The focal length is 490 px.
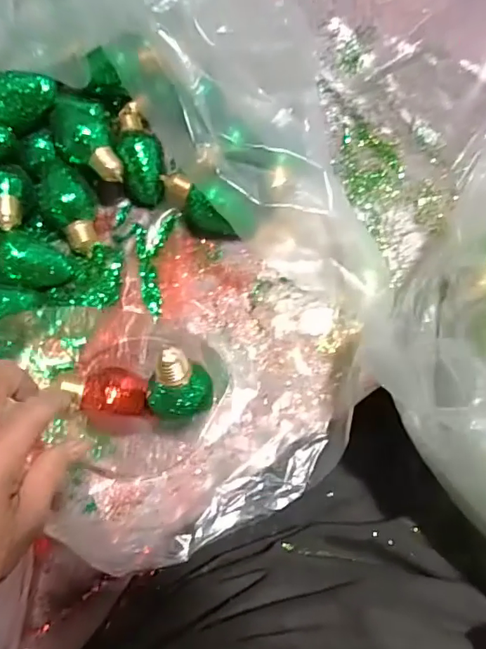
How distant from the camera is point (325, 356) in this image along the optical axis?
45.1 centimetres

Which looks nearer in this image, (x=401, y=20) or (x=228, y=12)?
(x=228, y=12)

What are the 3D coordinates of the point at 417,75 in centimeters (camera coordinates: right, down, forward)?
(20.8, -29.6, 58.2)

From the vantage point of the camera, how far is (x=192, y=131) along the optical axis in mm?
384

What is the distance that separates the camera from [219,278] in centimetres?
48.3

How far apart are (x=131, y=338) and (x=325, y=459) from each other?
0.678 ft

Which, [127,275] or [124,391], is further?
[127,275]

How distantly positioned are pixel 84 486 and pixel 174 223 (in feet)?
0.86

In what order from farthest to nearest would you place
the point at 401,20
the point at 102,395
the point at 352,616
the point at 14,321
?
the point at 401,20, the point at 14,321, the point at 102,395, the point at 352,616

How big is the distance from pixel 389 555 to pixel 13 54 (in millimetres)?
555

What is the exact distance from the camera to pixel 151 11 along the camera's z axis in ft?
1.14

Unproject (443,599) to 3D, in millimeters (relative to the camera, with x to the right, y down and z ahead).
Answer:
(119, 162, 289)

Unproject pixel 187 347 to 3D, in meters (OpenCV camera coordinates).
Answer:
(-0.051, 0.021, 0.453)

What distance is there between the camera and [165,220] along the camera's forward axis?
0.49 m

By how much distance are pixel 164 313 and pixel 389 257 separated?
0.760ft

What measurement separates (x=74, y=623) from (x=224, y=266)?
33.1 cm

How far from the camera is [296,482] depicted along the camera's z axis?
0.40 meters

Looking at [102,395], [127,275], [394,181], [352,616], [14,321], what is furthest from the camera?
[394,181]

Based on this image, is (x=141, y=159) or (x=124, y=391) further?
(x=141, y=159)

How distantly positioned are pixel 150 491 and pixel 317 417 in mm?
154

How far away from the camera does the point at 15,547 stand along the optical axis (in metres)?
0.25

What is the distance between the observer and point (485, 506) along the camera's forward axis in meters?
0.29

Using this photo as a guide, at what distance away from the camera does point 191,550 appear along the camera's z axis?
1.220 feet
